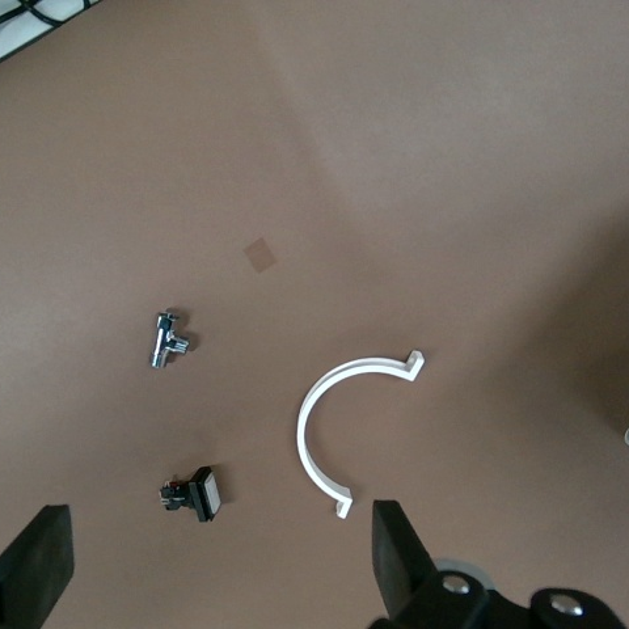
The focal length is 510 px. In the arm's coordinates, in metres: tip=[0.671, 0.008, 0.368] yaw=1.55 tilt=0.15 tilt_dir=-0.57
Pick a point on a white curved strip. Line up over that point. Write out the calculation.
White curved strip: at (364, 366)
Going straight down, the gripper lands at: (274, 302)
Gap right in the image ~ 0.093 m
Gap up in the image ~ -0.065 m
Image right, in the arm's axes = (cos(yaw), sin(yaw)) = (cos(1.55), sin(1.55)) = (0.021, 1.000)
Image up, in the arm's axes = (-sin(yaw), cos(yaw)) = (-1.000, 0.021)
Move = gap right * image right + gap up * image up = 0.093 * (0.021, 1.000) + (-0.065) * (-1.000, 0.021) = (0.067, 0.092) m
New position = tip + move = (0.671, 0.008) + (0.067, 0.092) = (0.738, 0.100) m
Length of the move = sqrt(0.067**2 + 0.092**2) = 0.114 m
Lined up already (within 0.02 m)? 0.114 >= 0.02, so no
